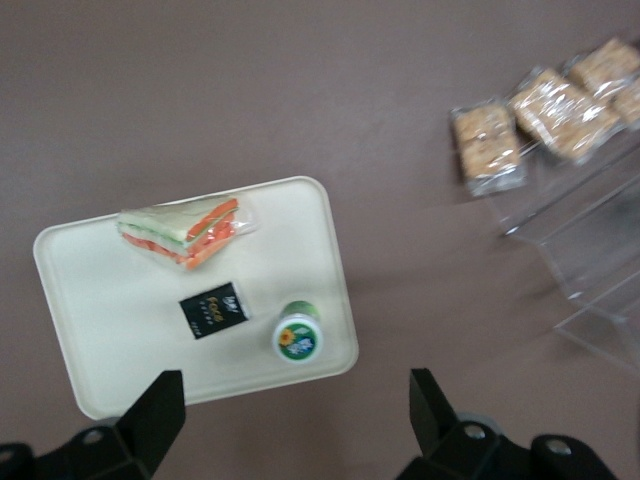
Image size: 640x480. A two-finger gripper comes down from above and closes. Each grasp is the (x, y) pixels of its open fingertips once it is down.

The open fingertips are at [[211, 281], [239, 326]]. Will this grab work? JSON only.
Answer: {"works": true}

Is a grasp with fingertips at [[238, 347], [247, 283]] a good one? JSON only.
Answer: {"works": false, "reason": "slips"}

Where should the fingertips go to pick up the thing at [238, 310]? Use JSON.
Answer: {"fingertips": [[206, 280], [228, 332]]}

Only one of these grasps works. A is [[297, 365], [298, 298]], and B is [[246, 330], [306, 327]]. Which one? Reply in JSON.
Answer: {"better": "A", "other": "finger_hits_object"}

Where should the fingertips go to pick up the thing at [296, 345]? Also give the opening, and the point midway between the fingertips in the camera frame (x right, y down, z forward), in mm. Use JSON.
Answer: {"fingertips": [[266, 328], [330, 336]], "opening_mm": 76, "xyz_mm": [-30, 108, 455]}

